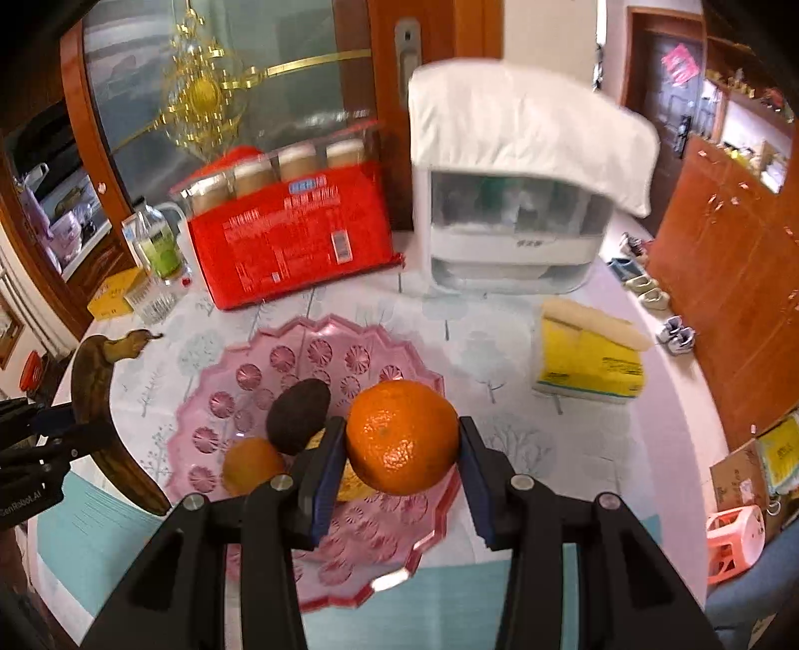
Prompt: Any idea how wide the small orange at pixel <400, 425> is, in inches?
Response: The small orange at pixel <400, 425>: about 1.6 in.

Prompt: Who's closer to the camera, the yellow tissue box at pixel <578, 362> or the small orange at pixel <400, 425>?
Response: The small orange sits closer.

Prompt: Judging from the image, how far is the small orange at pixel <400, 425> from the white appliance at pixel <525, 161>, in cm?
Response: approx 26.1 cm

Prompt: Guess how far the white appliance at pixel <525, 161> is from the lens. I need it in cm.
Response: Close to 22.9 cm.

